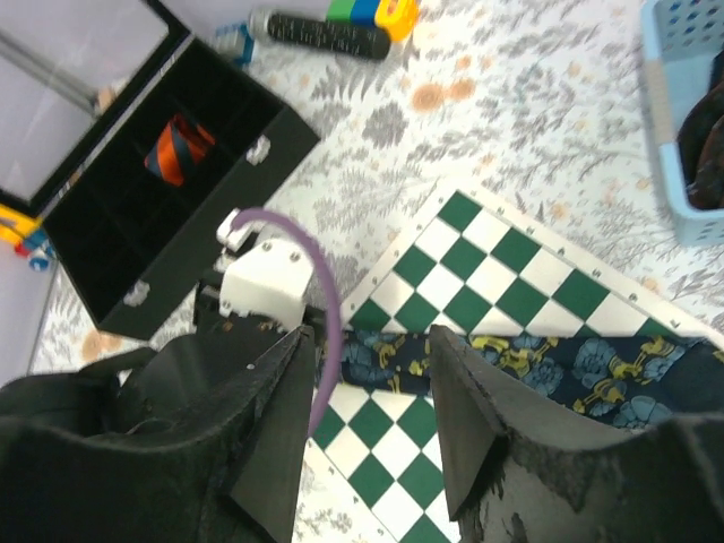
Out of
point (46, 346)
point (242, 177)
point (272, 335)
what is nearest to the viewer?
point (272, 335)

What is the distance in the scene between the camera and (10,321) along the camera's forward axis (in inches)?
31.20

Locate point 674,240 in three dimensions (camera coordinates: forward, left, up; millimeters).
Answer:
(419, -274, 27)

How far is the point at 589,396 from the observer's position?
399mm

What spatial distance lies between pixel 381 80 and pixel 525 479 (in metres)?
0.622

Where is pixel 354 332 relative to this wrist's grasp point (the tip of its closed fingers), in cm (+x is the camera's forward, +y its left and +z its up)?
(36.1, 1.0, -4.3)

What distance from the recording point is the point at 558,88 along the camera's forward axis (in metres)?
0.511

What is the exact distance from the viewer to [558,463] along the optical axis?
0.149 ft

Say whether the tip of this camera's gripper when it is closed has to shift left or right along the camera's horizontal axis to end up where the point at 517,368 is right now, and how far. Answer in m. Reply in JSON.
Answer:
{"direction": "right", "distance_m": 0.135}

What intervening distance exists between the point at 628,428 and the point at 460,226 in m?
0.240

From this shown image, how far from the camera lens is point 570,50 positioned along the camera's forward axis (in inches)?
20.42

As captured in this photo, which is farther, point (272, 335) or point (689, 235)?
point (689, 235)

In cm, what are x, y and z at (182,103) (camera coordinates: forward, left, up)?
(67.0, 24.3, 22.8)

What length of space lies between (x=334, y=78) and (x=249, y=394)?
627 millimetres

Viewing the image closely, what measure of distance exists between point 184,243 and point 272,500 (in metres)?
0.536

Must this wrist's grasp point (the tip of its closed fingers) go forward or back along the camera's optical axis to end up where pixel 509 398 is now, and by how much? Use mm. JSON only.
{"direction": "back", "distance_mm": 60}

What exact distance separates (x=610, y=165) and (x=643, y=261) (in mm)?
101

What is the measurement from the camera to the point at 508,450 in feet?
0.211

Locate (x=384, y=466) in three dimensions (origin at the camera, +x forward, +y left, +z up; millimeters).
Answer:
(463, -21, -186)

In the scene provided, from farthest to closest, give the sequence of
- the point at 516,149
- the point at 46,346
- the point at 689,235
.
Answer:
the point at 46,346
the point at 516,149
the point at 689,235

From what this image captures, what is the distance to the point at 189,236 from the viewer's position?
0.585 meters

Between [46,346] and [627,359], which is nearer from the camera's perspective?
[627,359]

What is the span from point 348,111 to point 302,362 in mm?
548

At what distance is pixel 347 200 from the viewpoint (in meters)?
0.580

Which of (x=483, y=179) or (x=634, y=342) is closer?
(x=634, y=342)

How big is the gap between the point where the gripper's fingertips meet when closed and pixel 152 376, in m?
0.149

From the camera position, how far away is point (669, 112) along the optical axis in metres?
0.371
